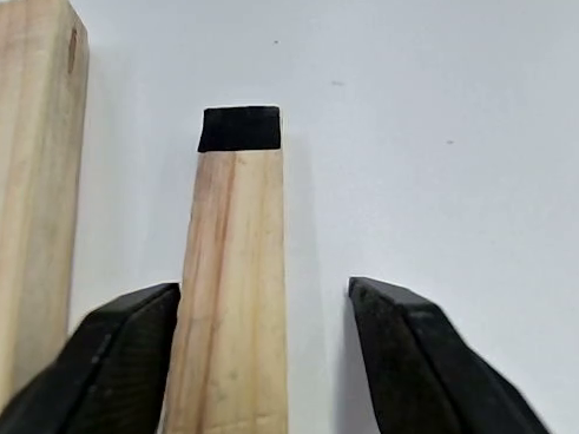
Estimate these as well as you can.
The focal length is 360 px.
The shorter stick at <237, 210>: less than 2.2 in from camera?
No
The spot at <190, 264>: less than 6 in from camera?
Yes
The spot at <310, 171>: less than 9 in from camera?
Yes
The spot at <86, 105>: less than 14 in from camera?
Yes
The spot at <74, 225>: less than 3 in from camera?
No
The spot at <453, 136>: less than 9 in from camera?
Yes
